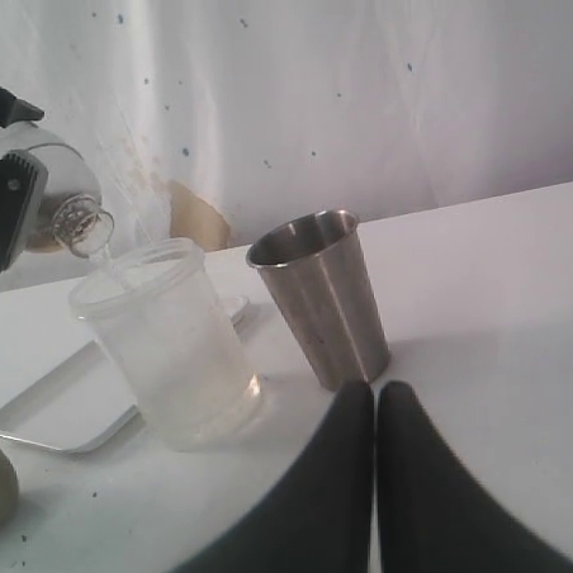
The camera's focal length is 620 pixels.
Question: would the tall tapered stainless steel tumbler at (322,298) be more than 98 millimetres across
Answer: No.

Question: Determine the length of the tall tapered stainless steel tumbler at (322,298). [millimetres]
Answer: Roughly 136 millimetres at its longest.

Question: How far is the tall tapered stainless steel tumbler at (322,298) from me, looking through this camera (millimetres)?
Answer: About 436 millimetres.

